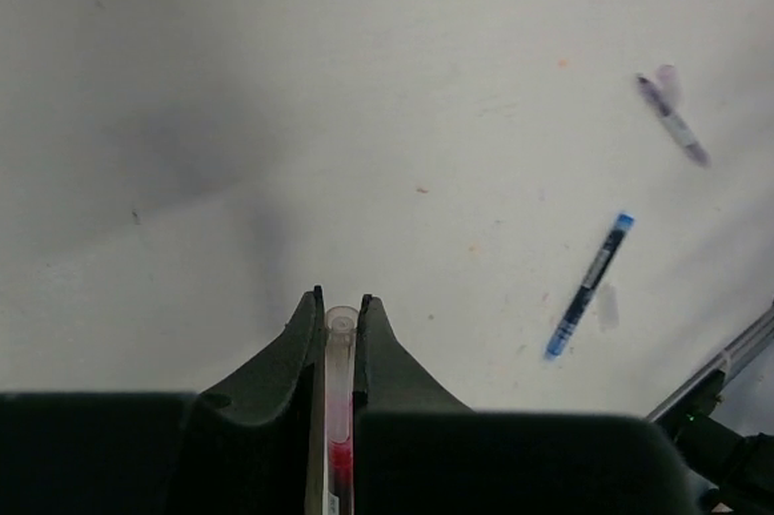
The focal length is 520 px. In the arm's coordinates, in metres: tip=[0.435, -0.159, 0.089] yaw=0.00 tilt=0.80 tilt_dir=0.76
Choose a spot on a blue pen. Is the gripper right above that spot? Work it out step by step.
Blue pen: pixel (625, 221)
Spot straight below the gripper: (247, 236)
Offset right in the image ≈ 0.280 m
Offset up in the image ≈ -0.045 m (measured parallel to the ground, though from here the point appears above the landing spot)
Image right, in the arm's axes = (cos(yaw), sin(yaw)) = (cos(0.00), sin(0.00)) = (1.000, 0.000)
Image up, in the arm's axes = (-sin(yaw), cos(yaw)) = (0.000, 1.000)
Move = offset right × image right + offset up × image up = 0.280 × (1.000, 0.000) + (-0.045) × (0.000, 1.000) = (0.280, -0.045) m
Target = tip + move = (0.435, -0.159) + (0.280, -0.045) = (0.715, -0.204) m
Distance to move = √(0.280² + (-0.045)²) = 0.284 m
Lined up (within 0.02 m)? 0.284 ≥ 0.02, so no
